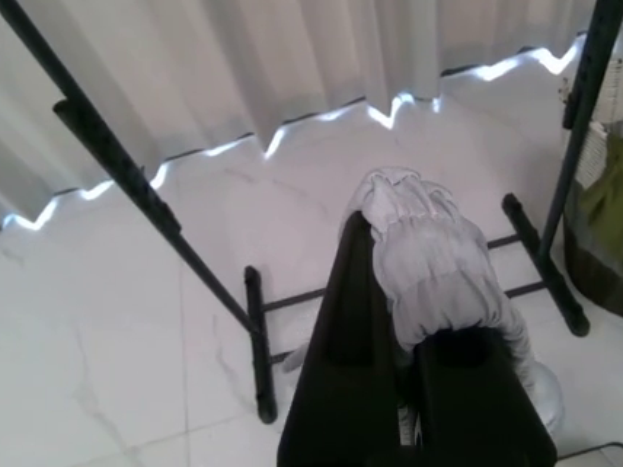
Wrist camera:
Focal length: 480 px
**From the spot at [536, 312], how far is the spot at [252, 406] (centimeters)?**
About 68.4cm.

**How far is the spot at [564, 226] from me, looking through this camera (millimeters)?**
About 1022mm.

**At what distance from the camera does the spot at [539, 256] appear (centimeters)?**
About 107.3cm.

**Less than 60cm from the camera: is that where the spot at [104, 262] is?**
No.

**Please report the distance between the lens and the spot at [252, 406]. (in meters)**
About 1.077m.

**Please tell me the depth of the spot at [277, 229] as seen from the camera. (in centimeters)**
About 136.4cm.

